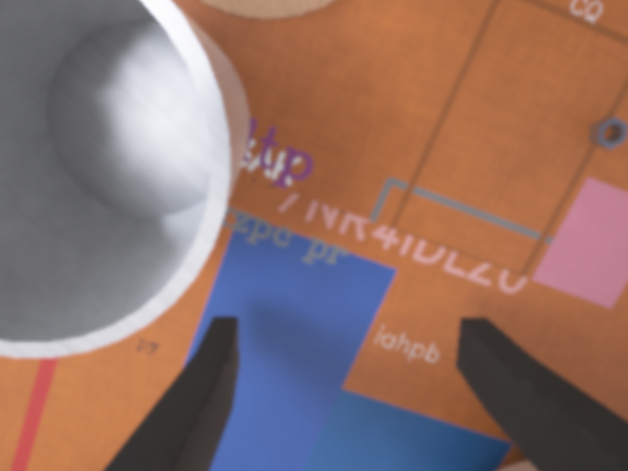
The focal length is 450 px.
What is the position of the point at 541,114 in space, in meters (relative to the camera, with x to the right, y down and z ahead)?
(0.079, -0.043, 0.166)

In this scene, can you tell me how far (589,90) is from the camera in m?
0.165

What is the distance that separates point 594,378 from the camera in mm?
202

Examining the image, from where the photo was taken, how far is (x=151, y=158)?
0.151 metres

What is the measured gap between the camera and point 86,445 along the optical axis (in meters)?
0.188

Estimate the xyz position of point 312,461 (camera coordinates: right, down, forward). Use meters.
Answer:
(-0.002, 0.097, 0.202)

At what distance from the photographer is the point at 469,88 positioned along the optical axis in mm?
160

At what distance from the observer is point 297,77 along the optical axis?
15.3 centimetres

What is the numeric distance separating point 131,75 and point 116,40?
0.038 feet

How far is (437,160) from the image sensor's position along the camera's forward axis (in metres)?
0.167

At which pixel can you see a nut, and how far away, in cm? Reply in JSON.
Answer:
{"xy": [616, 131], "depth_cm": 16.8}

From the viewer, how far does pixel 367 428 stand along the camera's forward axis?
0.199 m

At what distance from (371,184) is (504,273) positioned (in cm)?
6.4
